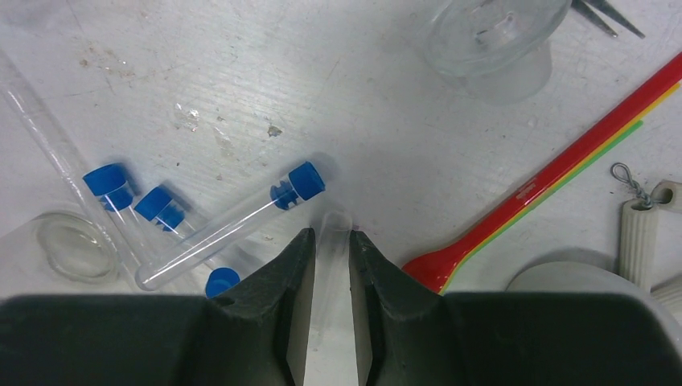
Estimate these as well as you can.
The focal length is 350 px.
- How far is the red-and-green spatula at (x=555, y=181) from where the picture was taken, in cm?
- Measured from the camera, the red-and-green spatula at (x=555, y=181) is 13.1 centimetres away.
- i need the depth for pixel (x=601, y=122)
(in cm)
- The distance between the lens and pixel (x=601, y=122) is 12.2 centimetres.
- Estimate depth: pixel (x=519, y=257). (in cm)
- The z-distance from the camera to pixel (x=519, y=257) is 15.2 centimetres.
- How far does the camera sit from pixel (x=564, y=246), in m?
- The distance from the camera to pixel (x=564, y=246) is 0.148 metres.
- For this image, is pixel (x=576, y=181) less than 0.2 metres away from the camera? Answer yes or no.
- Yes
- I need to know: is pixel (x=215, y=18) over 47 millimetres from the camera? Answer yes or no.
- Yes
